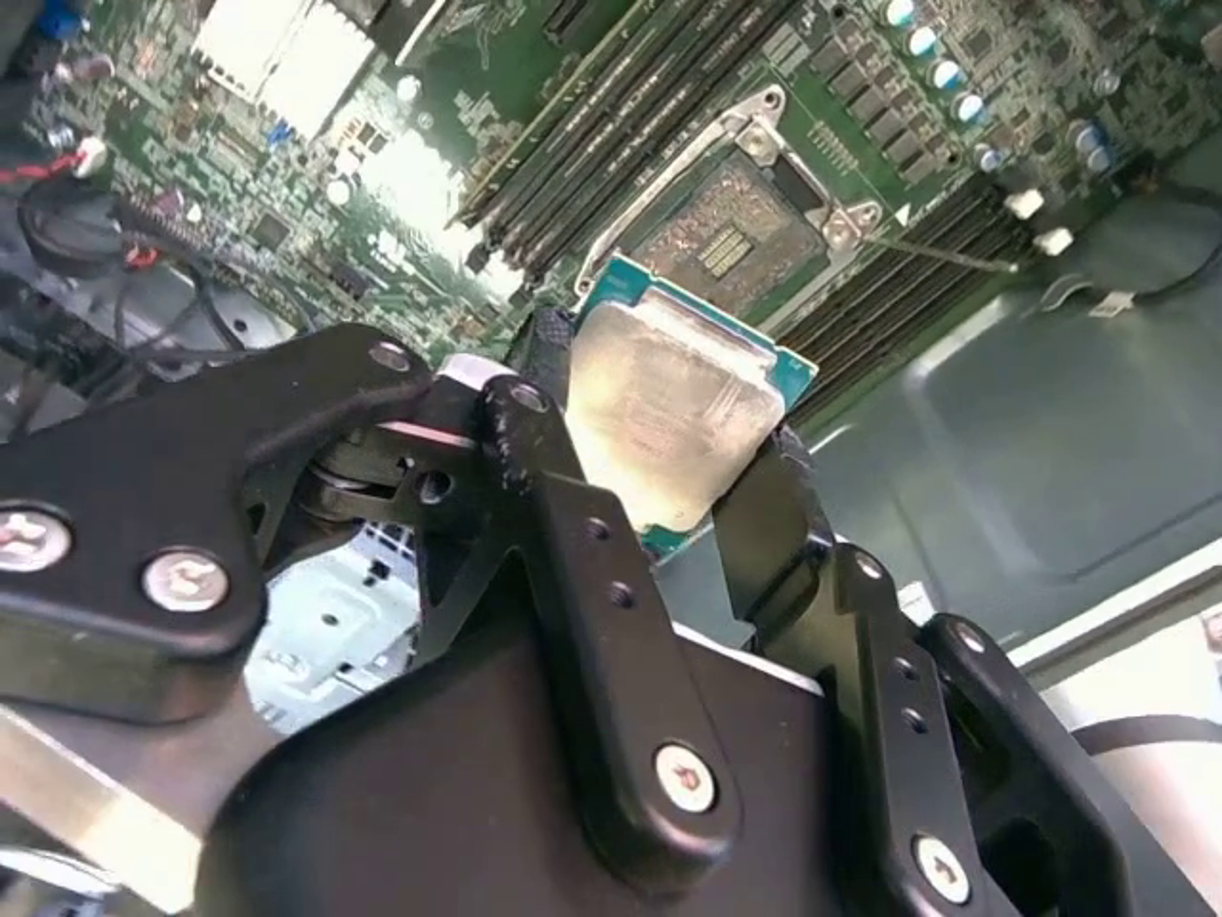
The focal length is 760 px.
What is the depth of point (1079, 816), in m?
0.086
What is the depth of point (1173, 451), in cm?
20.5
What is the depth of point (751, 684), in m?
0.087
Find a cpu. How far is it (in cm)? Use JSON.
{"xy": [676, 411], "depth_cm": 14.3}
